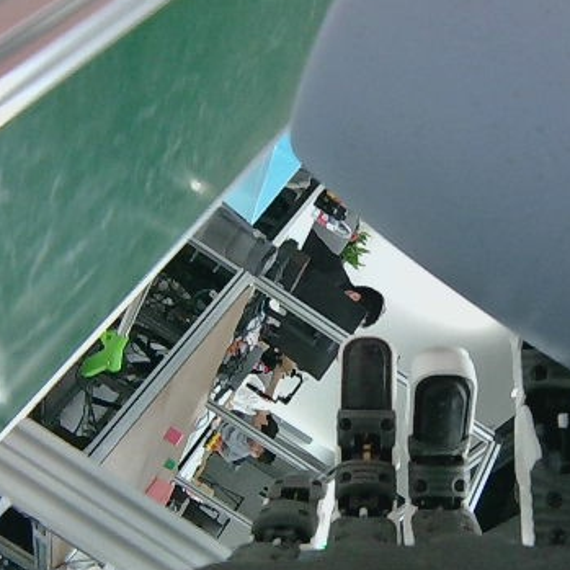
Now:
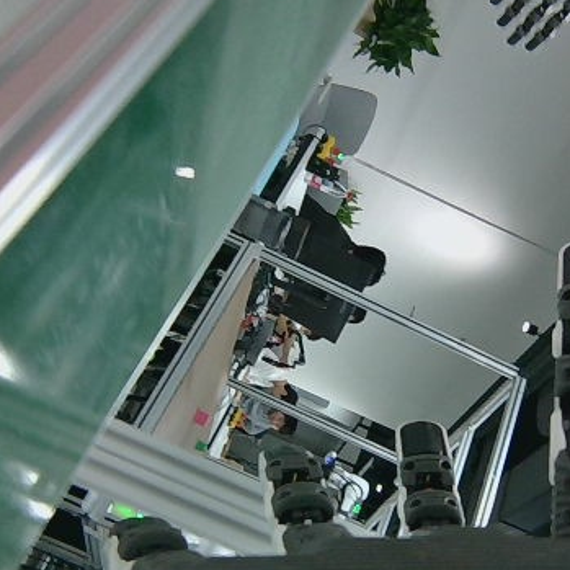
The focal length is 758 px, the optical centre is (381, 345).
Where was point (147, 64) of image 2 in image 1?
[45, 87]
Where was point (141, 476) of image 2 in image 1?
[53, 489]
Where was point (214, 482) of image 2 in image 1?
[127, 506]
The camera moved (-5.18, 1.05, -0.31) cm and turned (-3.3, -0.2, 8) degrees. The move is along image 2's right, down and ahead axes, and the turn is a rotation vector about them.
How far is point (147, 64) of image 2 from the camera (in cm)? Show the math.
In image 1: (45, 87)
Lens distortion: small
With the camera's turn undone = (45, 87) rotated by (3.3, 0.2, -8) degrees = (5, 88)
Parallax in x = 5 - 147 = -142 px
Pixels from centre = 5 - 381 = -376 px
Depth = (focal length × move right - pixels from centre × move ahead) / parallax = (758 × (-5.18) - (-376) × (-0.31)) / (-142) = (-3926.44 - 116.56) / (-142) = -4043 / (-142) = 28.5 cm
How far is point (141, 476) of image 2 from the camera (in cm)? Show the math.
In image 1: (53, 489)
Lens distortion: small
With the camera's turn undone = (53, 489) rotated by (3.3, 0.2, -8) degrees = (80, 488)
Parallax in x = 80 - 141 = -61 px
Pixels from centre = 80 - 381 = -301 px
Depth = (focal length × move right - pixels from centre × move ahead) / parallax = (758 × (-5.18) - (-301) × (-0.31)) / (-61) = (-3926.44 - 93.31) / (-61) = -4019.75 / (-61) = 65.9 cm
